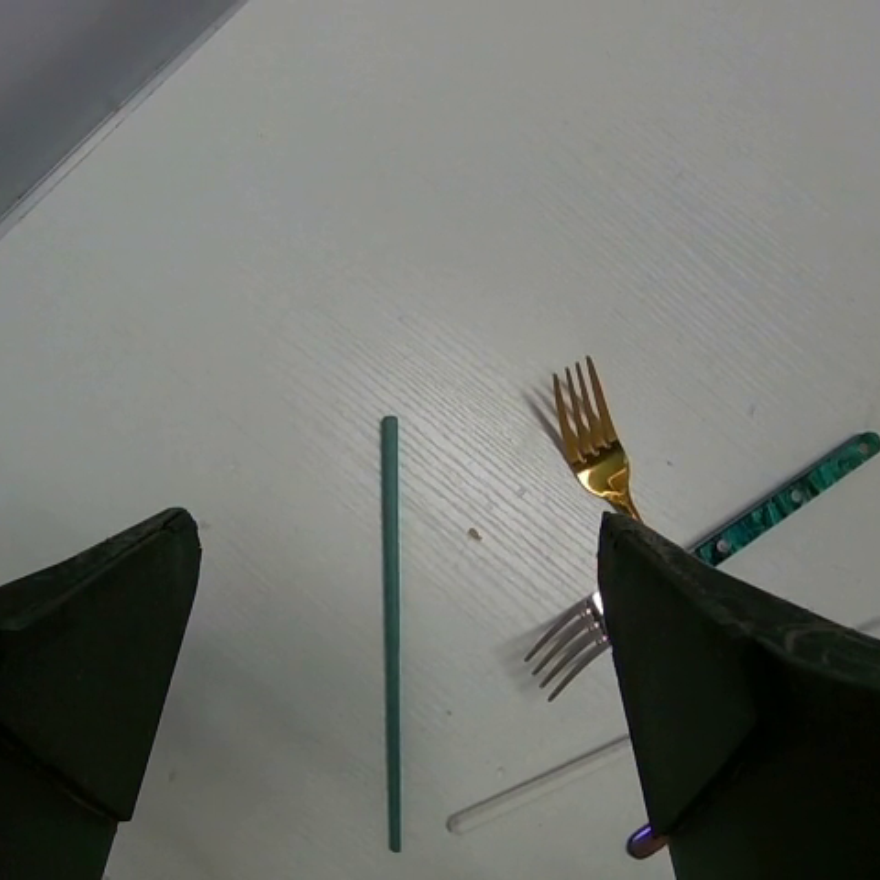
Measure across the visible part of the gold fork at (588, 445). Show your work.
Real size ≈ 2.6 cm
Opposite edges: (565, 454), (617, 435)
Size in pixels = sqrt((617 - 565)^2 + (454 - 435)^2) = 55 px
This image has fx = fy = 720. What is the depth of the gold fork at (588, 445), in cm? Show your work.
Depth = focal length * real size / size in pixels = 720 * 2.6 / 55 = 34.0 cm
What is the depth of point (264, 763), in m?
0.306
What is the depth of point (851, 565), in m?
0.350
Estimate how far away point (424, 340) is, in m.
0.339
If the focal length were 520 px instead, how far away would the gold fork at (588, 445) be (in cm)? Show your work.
Depth = focal length * real size / size in pixels = 520 * 2.6 / 55 = 24.6 cm
